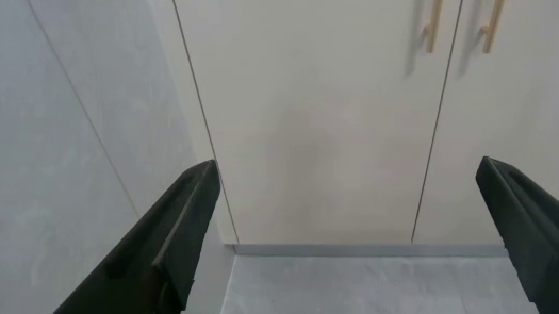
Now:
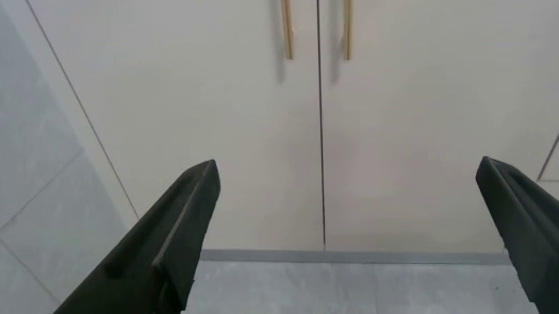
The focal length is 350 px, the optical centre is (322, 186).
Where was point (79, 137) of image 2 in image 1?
[186, 134]
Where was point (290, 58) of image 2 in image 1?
[429, 51]
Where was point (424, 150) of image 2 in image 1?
[530, 141]
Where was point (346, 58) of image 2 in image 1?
[485, 50]
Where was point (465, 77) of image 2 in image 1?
out of view
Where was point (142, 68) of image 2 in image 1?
[271, 61]
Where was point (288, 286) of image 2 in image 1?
[368, 281]
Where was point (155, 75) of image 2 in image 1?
[284, 68]
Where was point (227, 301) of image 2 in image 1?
[310, 298]
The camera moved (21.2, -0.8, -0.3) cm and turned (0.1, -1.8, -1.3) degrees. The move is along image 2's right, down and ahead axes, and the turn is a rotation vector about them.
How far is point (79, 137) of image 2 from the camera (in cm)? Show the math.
In image 1: (186, 134)
Lens distortion: small
Without the rotation = (186, 134) rotated by (-0.1, 1.8, 1.3) degrees = (200, 132)
Disparity in x = 200 - 79 = 121 px
Pixels from centre = 200 - 322 = -122 px
Depth = (focal length × move right - pixels from centre × move ahead) / disparity = (350 × 21.2 - (-122) × (-0.3)) / 121 = (7420 - 36.6) / 121 = 7383.4 / 121 = 61.0 cm
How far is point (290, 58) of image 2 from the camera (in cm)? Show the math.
In image 1: (429, 51)
Lens distortion: small
Without the rotation = (429, 51) rotated by (-0.1, 1.8, 1.3) degrees = (444, 53)
Disparity in x = 444 - 290 = 154 px
Pixels from centre = 444 - 322 = 122 px
Depth = (focal length × move right - pixels from centre × move ahead) / disparity = (350 × 21.2 - 122 × (-0.3)) / 154 = (7420 - (-36.6)) / 154 = 7456.6 / 154 = 48.4 cm
